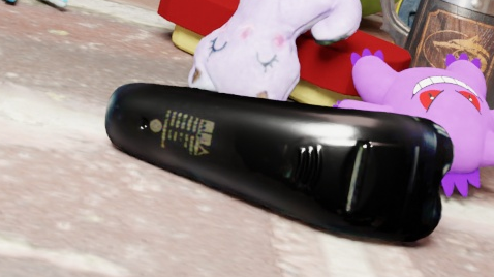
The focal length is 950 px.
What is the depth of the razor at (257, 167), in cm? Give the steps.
Edges: (106, 132), (444, 176)
Real size across the view ≈ 15.0 cm
Size in pixels = √((444 - 106)² + (176 - 132)²) = 341 px
Depth = focal length × real size / size in pixels = 950 × 15.0 / 341 = 41.8 cm
